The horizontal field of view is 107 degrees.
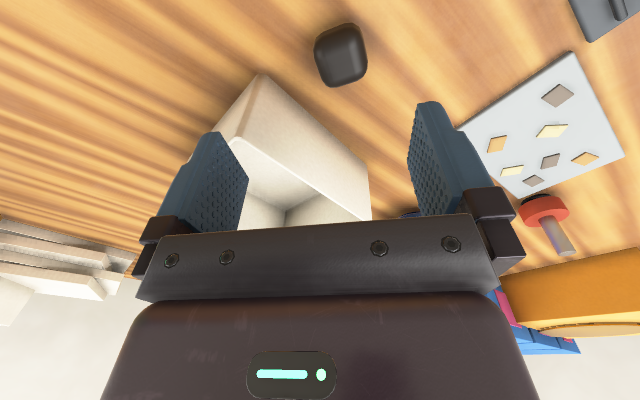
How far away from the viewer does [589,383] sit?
57.58 inches

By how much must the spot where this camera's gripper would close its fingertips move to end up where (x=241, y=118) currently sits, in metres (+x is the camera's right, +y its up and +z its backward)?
(-0.069, 0.044, -0.083)

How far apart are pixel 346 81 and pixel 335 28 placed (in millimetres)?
44

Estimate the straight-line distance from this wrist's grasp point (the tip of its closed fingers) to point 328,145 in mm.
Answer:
176

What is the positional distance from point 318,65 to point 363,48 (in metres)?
0.043

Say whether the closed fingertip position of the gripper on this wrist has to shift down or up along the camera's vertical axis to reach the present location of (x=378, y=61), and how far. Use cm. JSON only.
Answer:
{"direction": "up", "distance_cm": 11.5}

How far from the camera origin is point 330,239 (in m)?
0.067

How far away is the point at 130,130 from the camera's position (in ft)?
1.096

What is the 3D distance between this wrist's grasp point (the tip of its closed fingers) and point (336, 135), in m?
0.208

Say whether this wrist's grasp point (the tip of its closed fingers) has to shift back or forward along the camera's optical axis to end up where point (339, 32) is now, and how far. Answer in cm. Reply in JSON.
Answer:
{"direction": "forward", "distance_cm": 7.6}

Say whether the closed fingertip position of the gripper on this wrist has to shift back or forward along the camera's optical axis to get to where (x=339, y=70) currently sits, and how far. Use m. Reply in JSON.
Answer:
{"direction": "forward", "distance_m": 0.092}

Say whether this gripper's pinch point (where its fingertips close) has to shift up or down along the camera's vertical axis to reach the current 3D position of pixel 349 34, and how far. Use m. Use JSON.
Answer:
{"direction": "up", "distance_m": 0.112}

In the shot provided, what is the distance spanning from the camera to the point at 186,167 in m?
0.106

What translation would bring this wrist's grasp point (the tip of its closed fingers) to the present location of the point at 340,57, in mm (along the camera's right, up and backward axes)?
(19, 98, -83)

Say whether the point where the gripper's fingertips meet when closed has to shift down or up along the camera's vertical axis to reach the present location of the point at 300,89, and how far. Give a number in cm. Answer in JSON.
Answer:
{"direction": "up", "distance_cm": 9.9}

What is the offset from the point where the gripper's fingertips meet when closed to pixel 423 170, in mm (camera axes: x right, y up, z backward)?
(47, -15, 23)

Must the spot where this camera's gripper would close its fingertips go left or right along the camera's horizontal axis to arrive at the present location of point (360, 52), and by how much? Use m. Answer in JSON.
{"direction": "right", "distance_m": 0.037}

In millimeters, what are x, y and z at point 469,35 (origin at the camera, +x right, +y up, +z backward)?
(141, 155, -224)

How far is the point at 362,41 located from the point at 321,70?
0.140 ft

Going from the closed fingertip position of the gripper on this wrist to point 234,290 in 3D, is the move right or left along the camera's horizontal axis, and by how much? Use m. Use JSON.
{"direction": "left", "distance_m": 0.022}
